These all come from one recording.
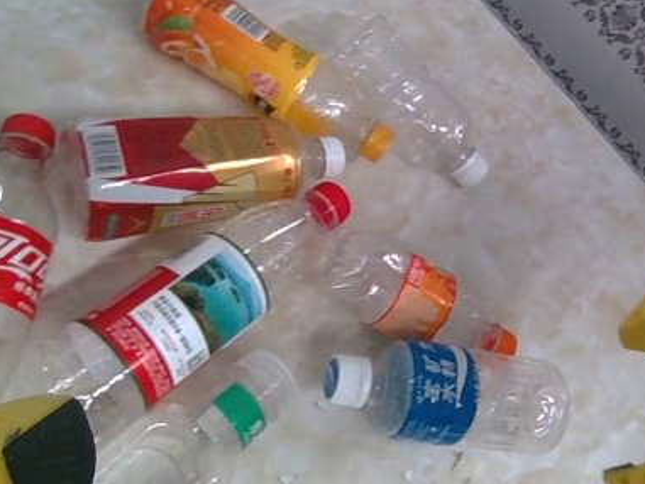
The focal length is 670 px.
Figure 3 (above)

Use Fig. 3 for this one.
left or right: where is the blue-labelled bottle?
right

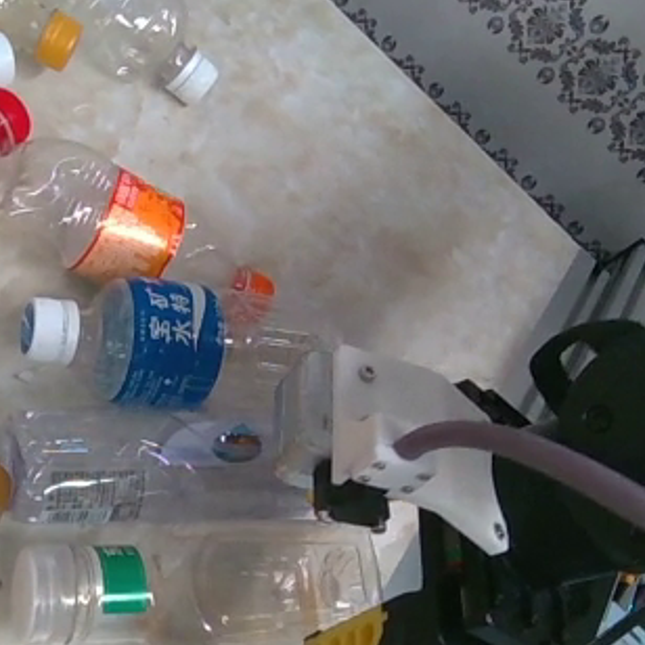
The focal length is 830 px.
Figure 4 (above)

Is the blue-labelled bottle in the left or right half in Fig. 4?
left

